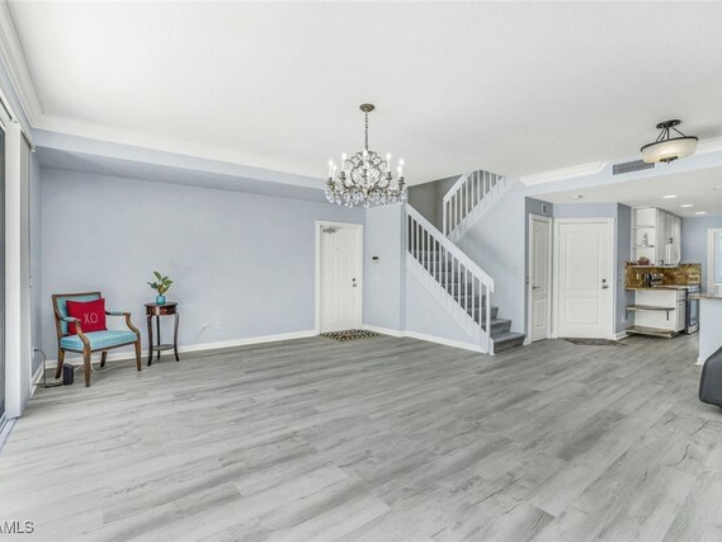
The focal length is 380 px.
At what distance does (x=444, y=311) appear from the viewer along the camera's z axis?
6.11 m

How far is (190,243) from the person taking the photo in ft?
18.0

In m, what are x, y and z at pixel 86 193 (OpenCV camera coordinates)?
(-3.48, -0.98, 4.72)

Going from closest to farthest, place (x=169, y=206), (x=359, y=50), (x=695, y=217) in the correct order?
(x=359, y=50) < (x=169, y=206) < (x=695, y=217)

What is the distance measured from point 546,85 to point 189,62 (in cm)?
274

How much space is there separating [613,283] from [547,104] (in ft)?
14.9

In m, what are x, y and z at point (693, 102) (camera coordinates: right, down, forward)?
(2.85, -1.45, 3.33)

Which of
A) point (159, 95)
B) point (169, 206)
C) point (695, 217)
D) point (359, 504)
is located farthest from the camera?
point (695, 217)

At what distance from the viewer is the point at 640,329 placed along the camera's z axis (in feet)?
23.2

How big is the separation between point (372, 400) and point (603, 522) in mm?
2008

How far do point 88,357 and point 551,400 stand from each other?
4668 mm

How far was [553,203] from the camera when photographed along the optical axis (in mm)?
6727

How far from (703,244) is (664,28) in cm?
846

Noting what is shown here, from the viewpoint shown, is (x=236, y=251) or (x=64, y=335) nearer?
(x=64, y=335)

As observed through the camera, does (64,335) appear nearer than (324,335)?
Yes

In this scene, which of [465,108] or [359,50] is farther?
[465,108]

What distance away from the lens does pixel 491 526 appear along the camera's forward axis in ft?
6.29

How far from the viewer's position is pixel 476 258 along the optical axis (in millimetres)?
6971

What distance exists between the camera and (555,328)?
6.72 meters

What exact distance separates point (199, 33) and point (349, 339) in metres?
4.90

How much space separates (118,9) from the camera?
215cm

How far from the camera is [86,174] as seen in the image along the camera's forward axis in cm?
473

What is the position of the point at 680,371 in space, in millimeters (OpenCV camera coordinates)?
(3958, 1244, 4804)
